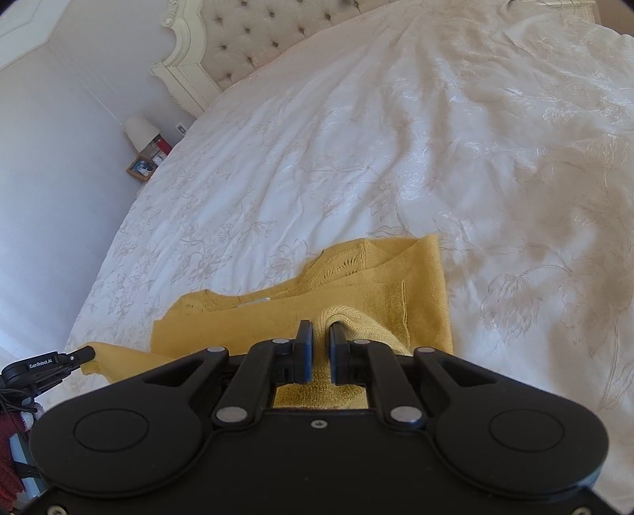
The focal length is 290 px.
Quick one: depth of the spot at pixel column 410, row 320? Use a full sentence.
In camera coordinates, the spot at pixel column 410, row 320 has a depth of 9.1in.
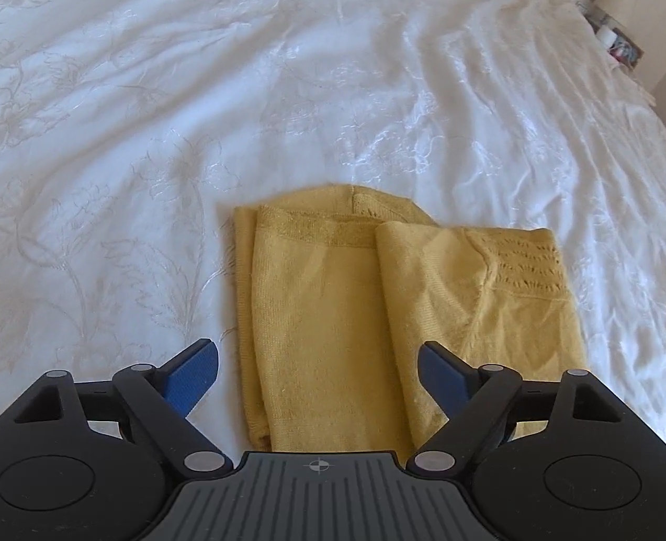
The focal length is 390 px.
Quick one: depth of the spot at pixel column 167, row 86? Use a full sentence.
In camera coordinates, the spot at pixel column 167, row 86 has a depth of 10.7in.
